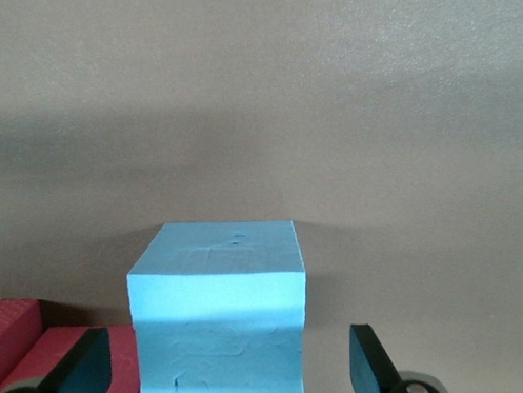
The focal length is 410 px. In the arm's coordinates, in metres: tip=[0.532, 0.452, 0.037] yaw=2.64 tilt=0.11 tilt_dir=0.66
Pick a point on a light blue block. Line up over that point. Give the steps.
Light blue block: at (218, 288)
Spot straight below the gripper: (230, 333)
Gap right in the picture ≈ -0.002 m
Gap up in the picture ≈ 0.029 m
Picture right, in the arm's axes = (cos(yaw), sin(yaw)) = (cos(2.64), sin(2.64)) = (-0.877, 0.481)
Picture up, in the arm's axes = (-sin(yaw), cos(yaw)) = (-0.481, -0.877)
Move = gap right × picture right + gap up × picture up = -0.002 × (-0.877, 0.481) + 0.029 × (-0.481, -0.877) = (-0.012, -0.026) m
Goal = tip + move = (0.532, 0.452) + (-0.012, -0.026) = (0.520, 0.426) m
Length of the move = √((-0.012)² + (-0.026)²) = 0.029 m
Lined up before the move (within 0.02 m)? 0.029 ≥ 0.02, so no
